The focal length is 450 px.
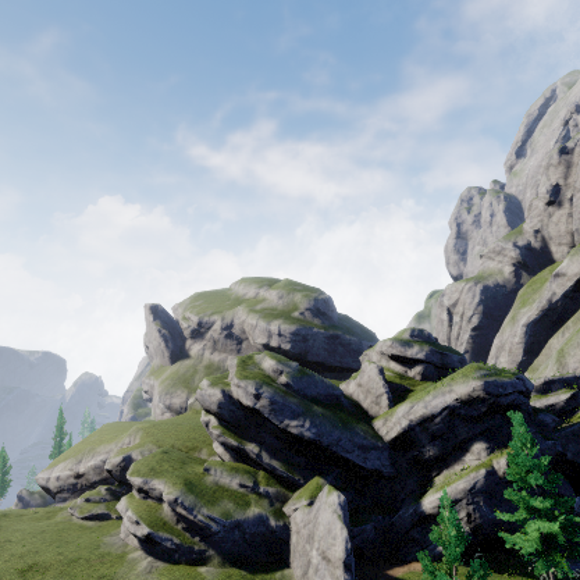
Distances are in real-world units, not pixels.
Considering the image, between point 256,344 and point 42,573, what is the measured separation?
39608 mm

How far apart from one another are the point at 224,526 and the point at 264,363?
13.9 metres

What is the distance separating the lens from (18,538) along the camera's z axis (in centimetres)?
3746

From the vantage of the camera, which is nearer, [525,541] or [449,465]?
[525,541]

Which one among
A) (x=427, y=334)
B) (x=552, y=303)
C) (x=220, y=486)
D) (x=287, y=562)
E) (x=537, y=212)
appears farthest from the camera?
(x=537, y=212)

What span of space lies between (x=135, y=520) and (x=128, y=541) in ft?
9.89

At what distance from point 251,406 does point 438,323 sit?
165 feet

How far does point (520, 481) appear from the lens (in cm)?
2949

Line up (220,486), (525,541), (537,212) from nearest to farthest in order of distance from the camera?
(525,541)
(220,486)
(537,212)

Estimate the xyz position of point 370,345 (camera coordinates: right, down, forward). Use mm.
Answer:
(12261, 8564, 74551)

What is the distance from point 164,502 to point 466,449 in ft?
79.4

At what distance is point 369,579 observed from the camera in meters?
34.2

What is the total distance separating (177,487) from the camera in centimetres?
3788

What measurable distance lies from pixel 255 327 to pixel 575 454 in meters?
41.0

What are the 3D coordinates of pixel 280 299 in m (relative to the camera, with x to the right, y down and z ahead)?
(-2.10, 1.39, 74.09)

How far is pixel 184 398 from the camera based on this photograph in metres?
66.6

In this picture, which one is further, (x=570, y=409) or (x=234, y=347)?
(x=234, y=347)

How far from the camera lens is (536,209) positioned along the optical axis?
264ft

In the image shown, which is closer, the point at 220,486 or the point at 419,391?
the point at 220,486

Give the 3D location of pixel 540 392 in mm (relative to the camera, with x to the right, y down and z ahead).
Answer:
(21648, 8804, 43538)

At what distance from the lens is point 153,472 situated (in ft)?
129

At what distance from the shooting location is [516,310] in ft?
231

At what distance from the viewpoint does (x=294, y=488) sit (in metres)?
40.2
